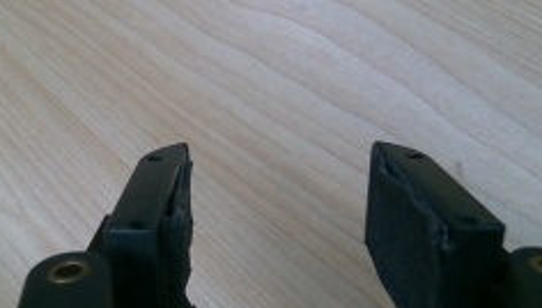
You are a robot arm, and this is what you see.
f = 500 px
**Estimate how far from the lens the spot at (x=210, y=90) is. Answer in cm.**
roughly 17.2cm

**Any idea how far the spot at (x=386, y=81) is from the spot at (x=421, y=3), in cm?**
roughly 3.1cm

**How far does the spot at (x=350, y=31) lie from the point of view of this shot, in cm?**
roughly 17.2cm

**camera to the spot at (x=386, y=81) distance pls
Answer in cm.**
roughly 16.5cm

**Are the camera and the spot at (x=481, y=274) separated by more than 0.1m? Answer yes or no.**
no

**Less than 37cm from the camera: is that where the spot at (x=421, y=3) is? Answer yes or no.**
yes

